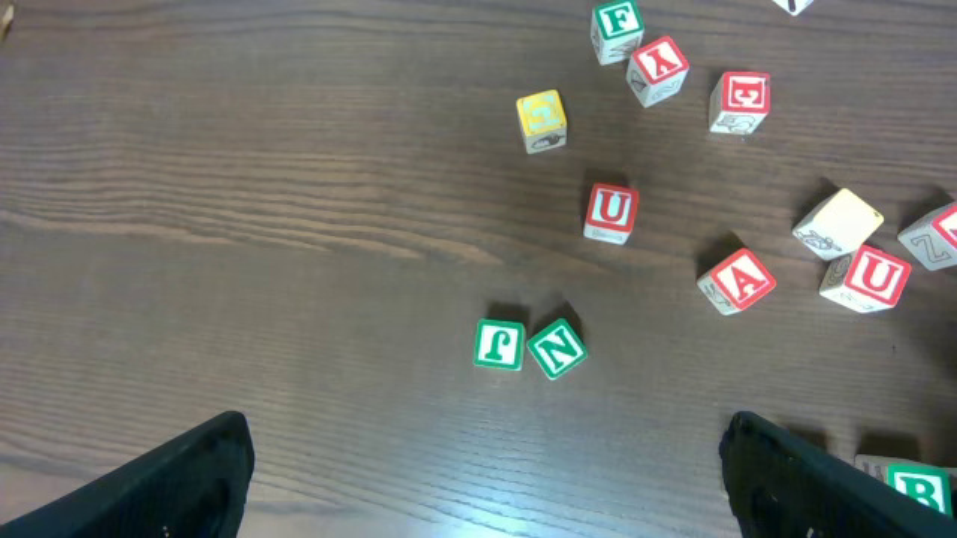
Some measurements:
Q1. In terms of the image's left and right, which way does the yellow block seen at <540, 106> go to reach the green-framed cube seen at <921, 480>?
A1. Right

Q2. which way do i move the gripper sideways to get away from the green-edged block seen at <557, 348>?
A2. Left

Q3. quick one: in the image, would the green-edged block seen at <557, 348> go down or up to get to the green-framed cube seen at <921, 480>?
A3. Down

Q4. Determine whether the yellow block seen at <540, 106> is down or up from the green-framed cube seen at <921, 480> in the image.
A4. Up

